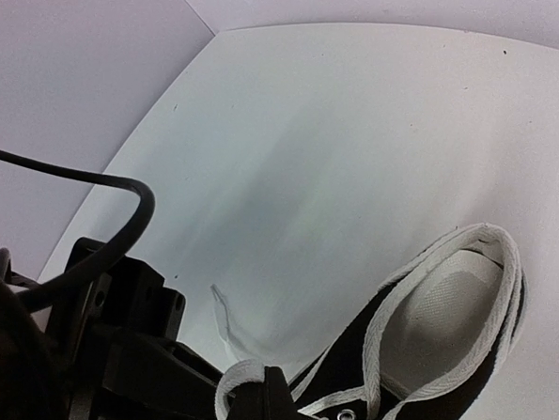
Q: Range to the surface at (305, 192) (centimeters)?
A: Close to 27.2 cm.
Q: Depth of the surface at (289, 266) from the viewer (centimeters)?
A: I'd estimate 24.4 cm.
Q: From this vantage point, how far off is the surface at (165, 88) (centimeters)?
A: It's about 56.9 cm away.
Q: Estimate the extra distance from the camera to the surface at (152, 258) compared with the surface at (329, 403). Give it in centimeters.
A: The surface at (152, 258) sits 20.5 cm further back.
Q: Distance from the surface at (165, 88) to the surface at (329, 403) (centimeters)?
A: Straight line: 59.8 cm.
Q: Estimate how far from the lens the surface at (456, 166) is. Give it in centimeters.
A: Depth: 21.3 cm.
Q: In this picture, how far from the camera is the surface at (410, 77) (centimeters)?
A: The depth is 27.6 cm.
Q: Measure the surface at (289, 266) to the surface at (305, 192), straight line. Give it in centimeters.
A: I get 6.6 cm.
